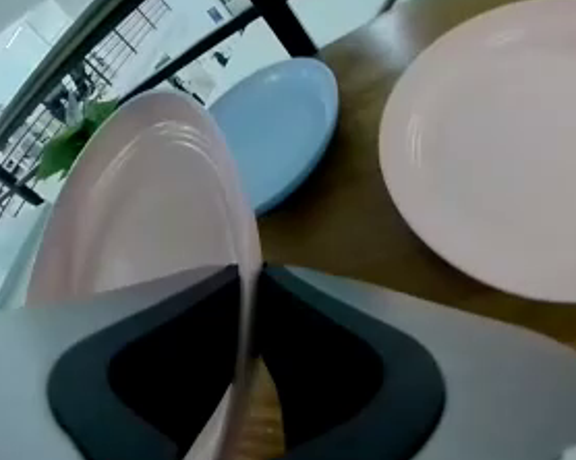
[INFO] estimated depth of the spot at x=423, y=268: 22 cm
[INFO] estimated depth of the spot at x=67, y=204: 22 cm
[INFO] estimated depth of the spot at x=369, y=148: 29 cm
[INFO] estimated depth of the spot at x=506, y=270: 17 cm
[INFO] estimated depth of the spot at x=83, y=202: 22 cm
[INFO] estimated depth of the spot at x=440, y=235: 19 cm
